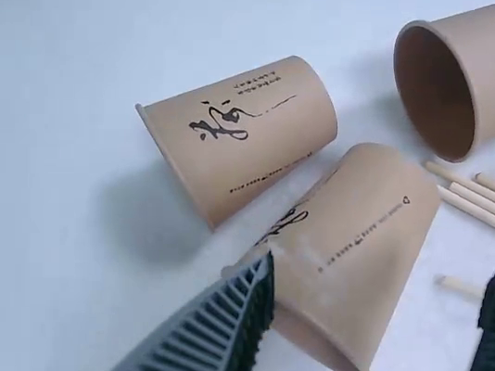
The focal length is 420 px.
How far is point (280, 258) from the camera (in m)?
0.16
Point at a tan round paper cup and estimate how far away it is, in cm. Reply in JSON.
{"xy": [345, 248], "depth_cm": 16.1}
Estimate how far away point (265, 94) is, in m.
0.21
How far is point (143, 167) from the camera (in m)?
0.27
